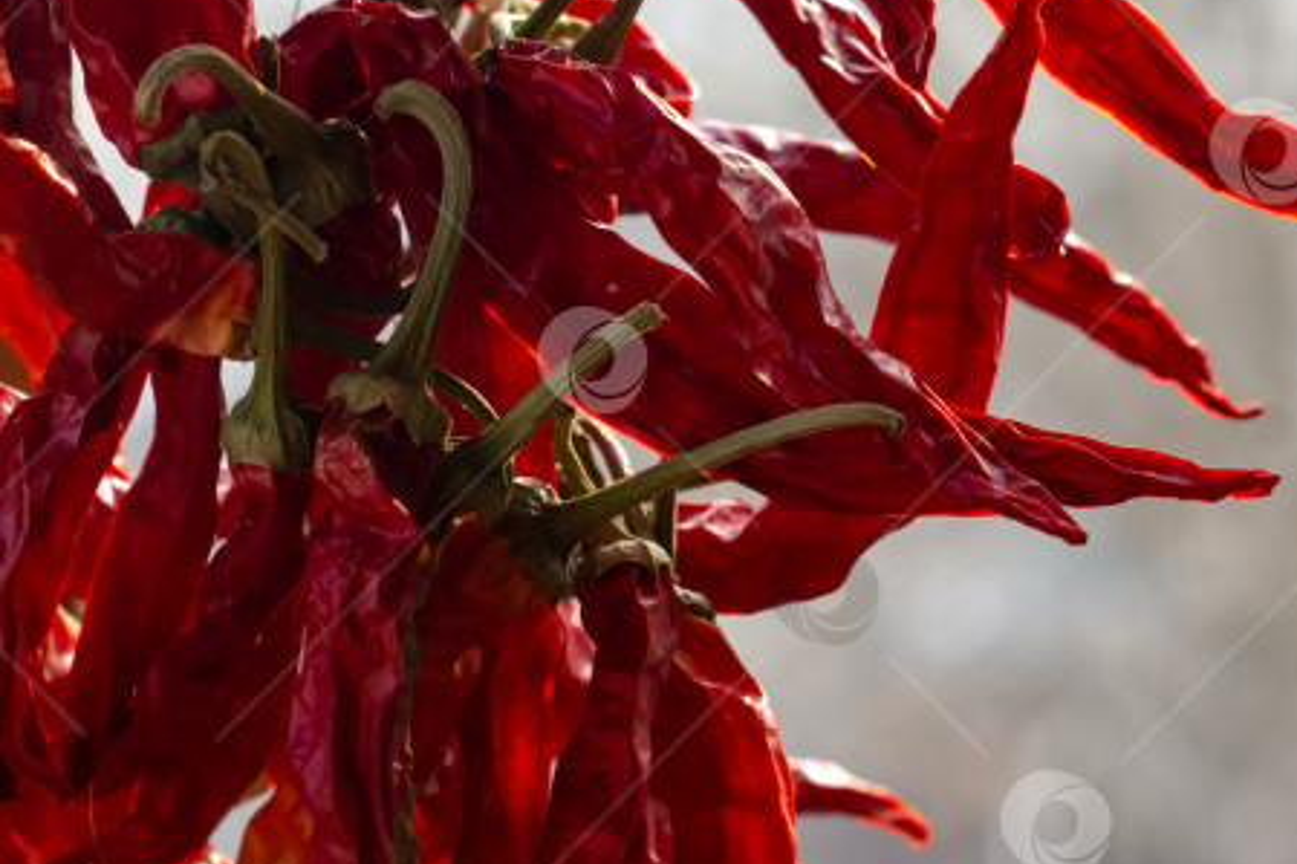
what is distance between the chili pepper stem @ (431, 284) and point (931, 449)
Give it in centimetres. I'd say 6 cm.
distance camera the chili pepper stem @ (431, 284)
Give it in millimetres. The depth is 401 mm.
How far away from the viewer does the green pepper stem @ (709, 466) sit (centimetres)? Its depth is about 41 cm.
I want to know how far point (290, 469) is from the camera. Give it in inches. It's roughly 16 in from the lens.
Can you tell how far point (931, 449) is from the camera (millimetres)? The camera is 403 mm from point (931, 449).
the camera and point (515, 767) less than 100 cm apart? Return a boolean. true
